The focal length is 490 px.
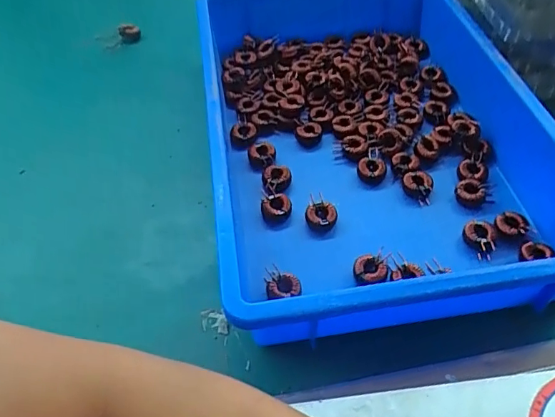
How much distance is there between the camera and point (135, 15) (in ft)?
1.90

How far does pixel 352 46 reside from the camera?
607 millimetres

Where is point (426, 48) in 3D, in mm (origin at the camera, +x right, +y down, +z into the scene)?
(185, -198, 604)

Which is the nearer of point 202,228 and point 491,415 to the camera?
point 491,415

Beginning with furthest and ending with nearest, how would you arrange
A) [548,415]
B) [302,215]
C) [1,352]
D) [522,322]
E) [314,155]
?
[314,155] > [302,215] > [522,322] > [548,415] > [1,352]

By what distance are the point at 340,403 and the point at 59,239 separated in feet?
2.20

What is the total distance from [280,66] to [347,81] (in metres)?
0.09

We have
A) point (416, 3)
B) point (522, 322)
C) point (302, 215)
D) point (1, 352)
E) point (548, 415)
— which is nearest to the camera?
point (1, 352)

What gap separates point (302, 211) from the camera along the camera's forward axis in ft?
1.48

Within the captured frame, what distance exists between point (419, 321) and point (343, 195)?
14.1 centimetres

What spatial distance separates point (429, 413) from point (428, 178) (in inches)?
8.91

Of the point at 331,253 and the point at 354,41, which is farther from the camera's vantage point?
the point at 354,41

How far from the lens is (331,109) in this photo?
52.7 cm

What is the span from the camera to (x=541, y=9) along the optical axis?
1.647 ft

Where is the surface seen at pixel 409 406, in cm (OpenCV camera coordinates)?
(8.3, 12.4, 30.5)

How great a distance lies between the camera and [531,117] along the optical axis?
0.42 m

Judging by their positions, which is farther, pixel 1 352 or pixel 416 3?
pixel 416 3

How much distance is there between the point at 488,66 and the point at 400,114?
95 mm

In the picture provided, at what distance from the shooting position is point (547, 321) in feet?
1.24

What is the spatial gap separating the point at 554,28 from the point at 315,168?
300mm

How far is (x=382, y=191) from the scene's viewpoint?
0.47 meters

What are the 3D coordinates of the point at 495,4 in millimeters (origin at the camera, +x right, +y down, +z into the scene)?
(234, -218, 521)

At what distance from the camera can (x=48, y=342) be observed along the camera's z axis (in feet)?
0.83
